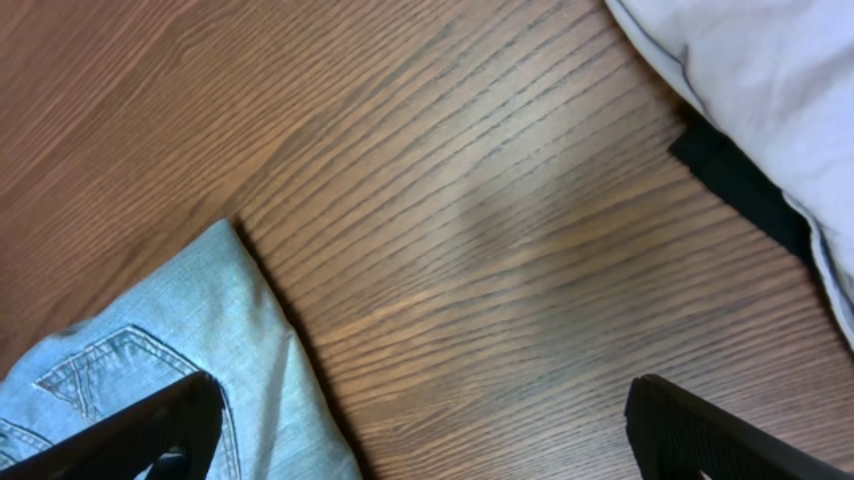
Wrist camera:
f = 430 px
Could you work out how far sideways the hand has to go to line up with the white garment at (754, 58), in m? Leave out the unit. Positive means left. -0.120
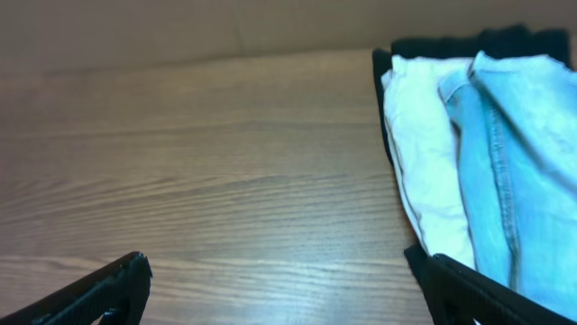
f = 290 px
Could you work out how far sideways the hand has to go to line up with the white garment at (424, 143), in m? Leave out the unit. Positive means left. -0.178
